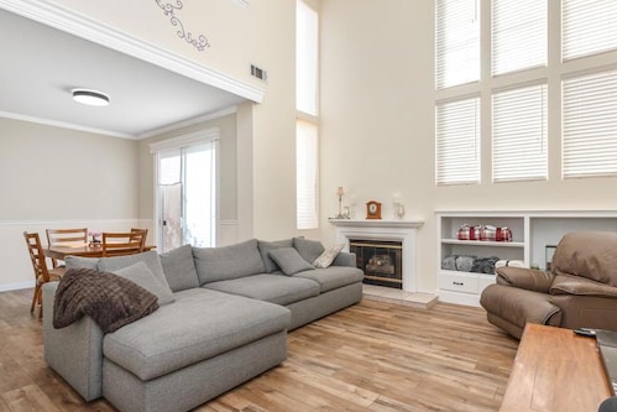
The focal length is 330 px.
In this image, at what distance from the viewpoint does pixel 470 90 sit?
4.31m

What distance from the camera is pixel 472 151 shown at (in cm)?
428

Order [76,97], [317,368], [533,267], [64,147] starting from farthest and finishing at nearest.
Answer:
[64,147]
[76,97]
[533,267]
[317,368]

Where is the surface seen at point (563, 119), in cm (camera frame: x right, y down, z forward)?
(290, -97, 372)

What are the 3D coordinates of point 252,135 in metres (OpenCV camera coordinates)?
(-0.75, -0.94, 4.58)

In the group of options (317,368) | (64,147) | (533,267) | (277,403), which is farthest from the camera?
(64,147)

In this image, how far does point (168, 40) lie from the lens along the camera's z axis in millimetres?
3622

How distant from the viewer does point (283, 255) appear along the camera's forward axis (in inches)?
152

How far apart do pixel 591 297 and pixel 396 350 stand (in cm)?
150

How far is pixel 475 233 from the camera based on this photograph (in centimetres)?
415

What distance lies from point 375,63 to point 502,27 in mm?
1713

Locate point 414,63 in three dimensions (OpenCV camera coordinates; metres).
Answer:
(1.52, -2.01, 4.78)

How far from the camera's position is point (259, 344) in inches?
88.4

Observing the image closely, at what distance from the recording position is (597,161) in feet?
11.5

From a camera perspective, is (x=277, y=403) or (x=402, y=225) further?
(x=402, y=225)

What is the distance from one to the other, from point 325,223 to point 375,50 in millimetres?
2812

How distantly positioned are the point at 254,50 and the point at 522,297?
427 centimetres

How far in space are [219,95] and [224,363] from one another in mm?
3560

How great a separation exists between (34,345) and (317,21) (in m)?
5.92

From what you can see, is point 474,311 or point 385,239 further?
point 385,239

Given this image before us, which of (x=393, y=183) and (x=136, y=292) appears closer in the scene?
(x=136, y=292)

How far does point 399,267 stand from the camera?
4644 mm

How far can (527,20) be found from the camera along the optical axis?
402 cm
